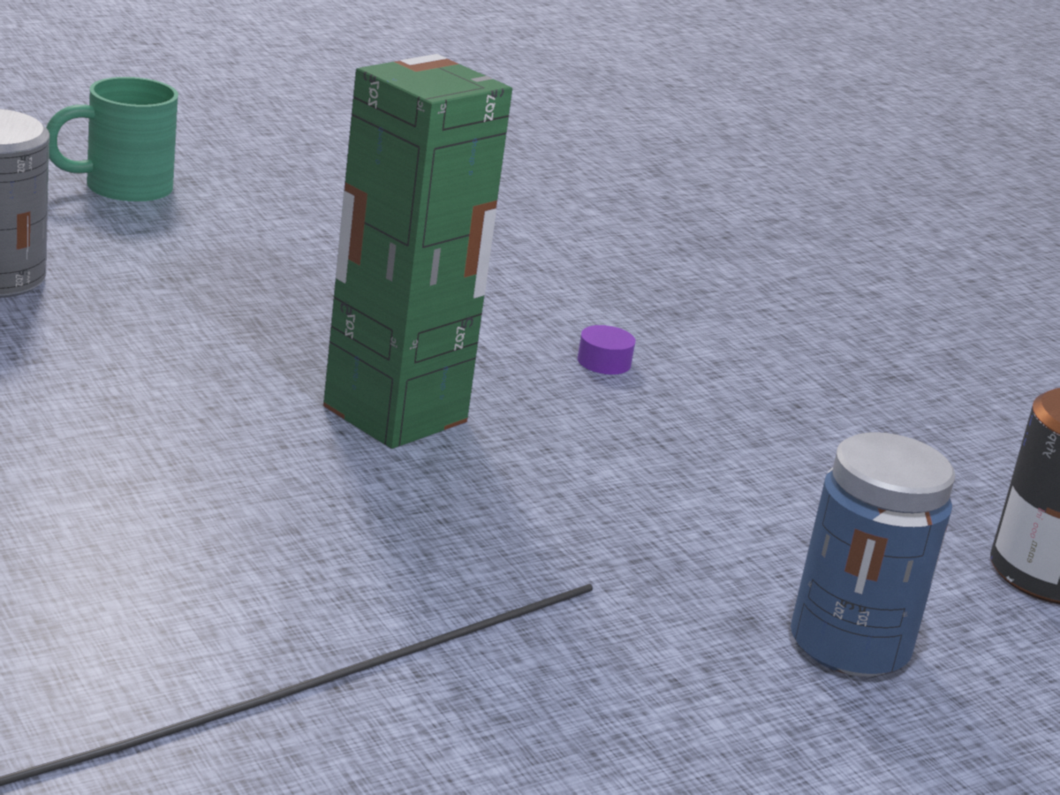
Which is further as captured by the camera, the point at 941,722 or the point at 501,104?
the point at 501,104

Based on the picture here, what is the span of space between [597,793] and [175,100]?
74.7 cm

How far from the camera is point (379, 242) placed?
114.6 cm

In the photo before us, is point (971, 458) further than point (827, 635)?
Yes

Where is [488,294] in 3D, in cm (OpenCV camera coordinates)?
(-3.1, -7.5, 141.1)

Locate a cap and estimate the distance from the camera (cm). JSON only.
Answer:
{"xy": [606, 350], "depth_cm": 131.2}

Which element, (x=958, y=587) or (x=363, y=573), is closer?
(x=363, y=573)

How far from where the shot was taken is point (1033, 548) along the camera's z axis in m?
1.120

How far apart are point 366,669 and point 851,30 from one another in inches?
55.02

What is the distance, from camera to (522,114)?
1.777m

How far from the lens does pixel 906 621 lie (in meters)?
1.020

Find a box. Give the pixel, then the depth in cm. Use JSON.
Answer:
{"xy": [414, 246], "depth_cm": 112.5}

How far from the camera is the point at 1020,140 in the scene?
190.8cm

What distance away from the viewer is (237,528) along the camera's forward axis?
3.556 feet

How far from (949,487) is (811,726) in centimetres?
14.1

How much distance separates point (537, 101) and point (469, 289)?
0.674 m

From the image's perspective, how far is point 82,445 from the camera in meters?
1.142

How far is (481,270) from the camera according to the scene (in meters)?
1.179

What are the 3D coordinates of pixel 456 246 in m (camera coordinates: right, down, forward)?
(-0.044, -0.090, 1.152)
